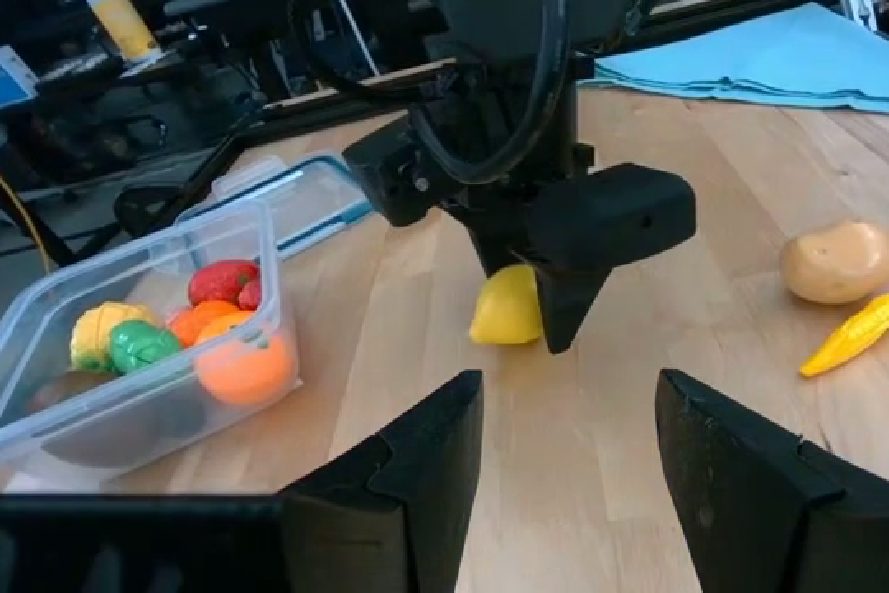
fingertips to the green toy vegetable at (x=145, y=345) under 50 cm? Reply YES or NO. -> YES
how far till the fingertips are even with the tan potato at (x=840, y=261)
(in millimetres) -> It's 160 mm.
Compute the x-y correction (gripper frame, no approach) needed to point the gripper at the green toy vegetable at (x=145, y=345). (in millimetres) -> Move the gripper 227 mm left and 70 mm down.
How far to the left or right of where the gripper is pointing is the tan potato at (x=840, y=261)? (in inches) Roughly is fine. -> Should be 6 in right.
